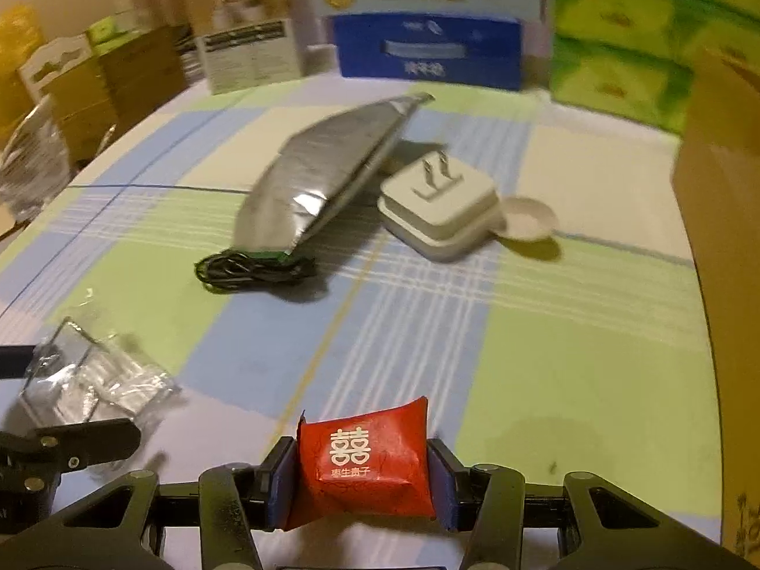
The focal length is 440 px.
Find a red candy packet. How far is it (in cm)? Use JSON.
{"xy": [366, 463], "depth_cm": 12.7}
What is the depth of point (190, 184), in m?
0.349
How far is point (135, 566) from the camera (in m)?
0.053
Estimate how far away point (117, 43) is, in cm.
96.8
